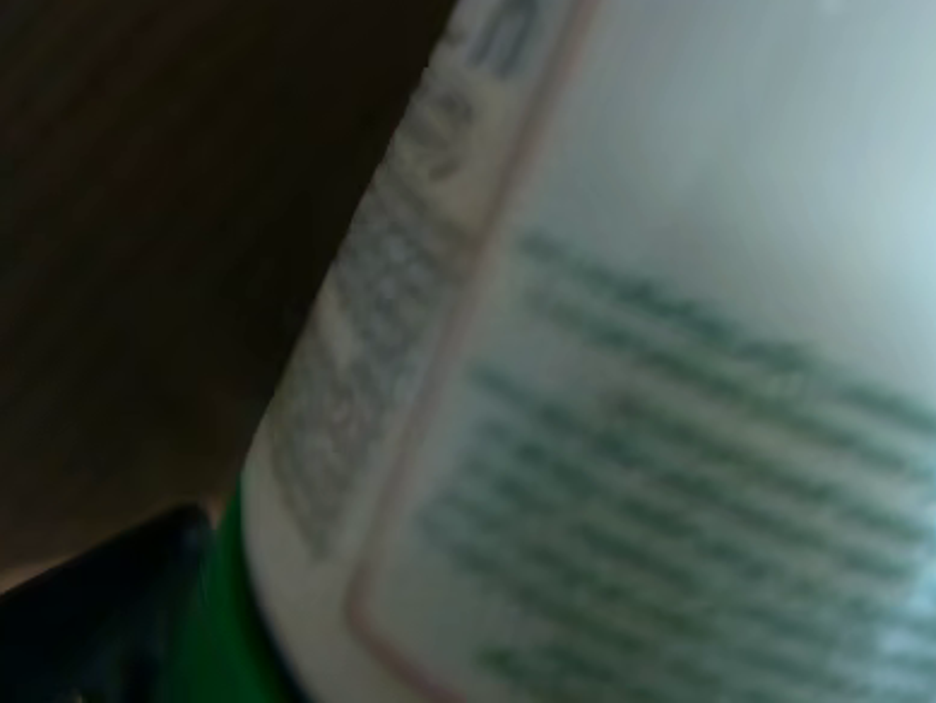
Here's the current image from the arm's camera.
- The gripper should point straight at the white bottle at (x=778, y=249). How far must it move in each in-plane direction? No need to be exact. Reply in plain English.
- That's 0.01 m to the right and 0.05 m up.
